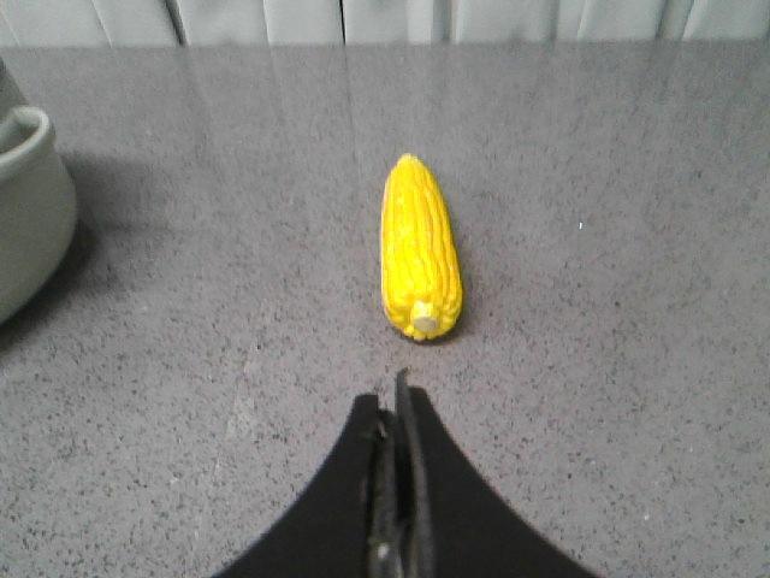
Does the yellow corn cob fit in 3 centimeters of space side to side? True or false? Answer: false
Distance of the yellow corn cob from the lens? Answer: 35.8 centimeters
